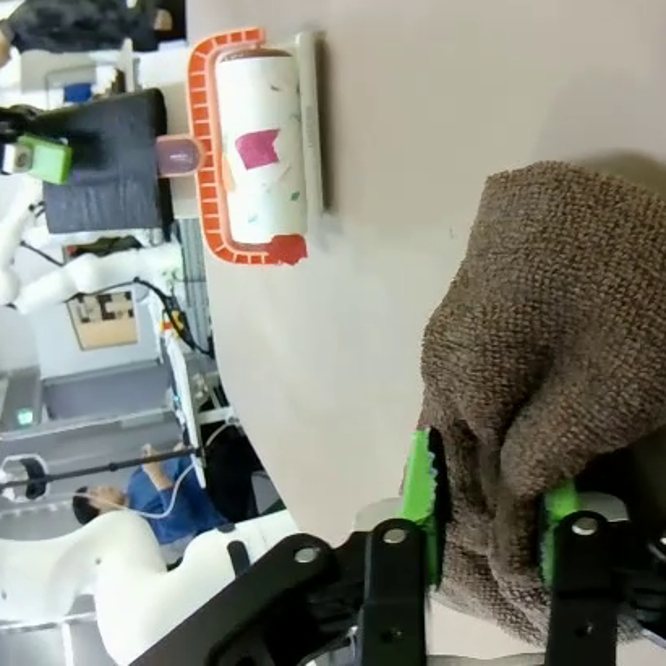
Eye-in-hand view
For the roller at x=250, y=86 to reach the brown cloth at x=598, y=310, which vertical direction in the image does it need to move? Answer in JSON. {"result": "down"}
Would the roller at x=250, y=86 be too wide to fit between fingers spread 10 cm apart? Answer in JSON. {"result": false}
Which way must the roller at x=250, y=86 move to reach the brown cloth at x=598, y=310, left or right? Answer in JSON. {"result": "right"}
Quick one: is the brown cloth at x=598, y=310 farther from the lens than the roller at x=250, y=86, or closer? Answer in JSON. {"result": "closer"}
